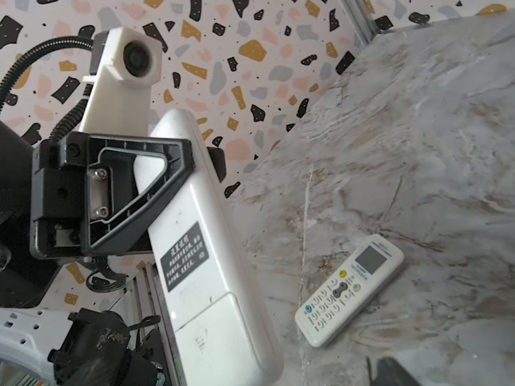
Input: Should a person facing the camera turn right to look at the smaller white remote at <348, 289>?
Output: no
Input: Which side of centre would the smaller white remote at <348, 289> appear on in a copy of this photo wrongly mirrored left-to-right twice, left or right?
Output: right
